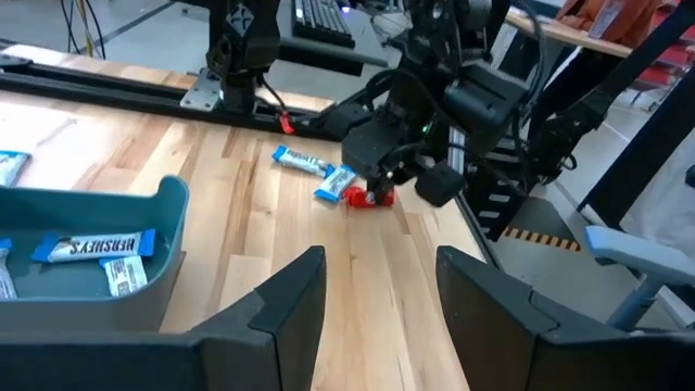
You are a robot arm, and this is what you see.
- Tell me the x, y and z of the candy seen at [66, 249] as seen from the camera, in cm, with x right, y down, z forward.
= (-25.7, 4.6, 31.5)
